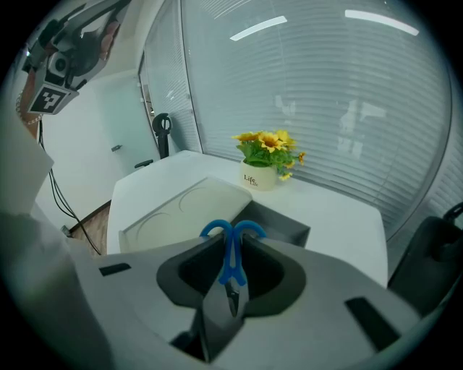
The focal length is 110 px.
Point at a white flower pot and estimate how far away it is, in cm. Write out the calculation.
Location: (255, 178)
Opposite edges: (240, 173), (276, 180)
Size in pixels = sqrt((276 - 240)^2 + (180 - 173)^2) = 37 px
Real size: about 10.8 cm
Depth = focal length * real size / size in pixels = 110 * 10.8 / 37 = 32.1 cm
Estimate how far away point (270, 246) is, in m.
0.075
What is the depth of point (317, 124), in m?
0.250
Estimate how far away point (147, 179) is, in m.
0.489
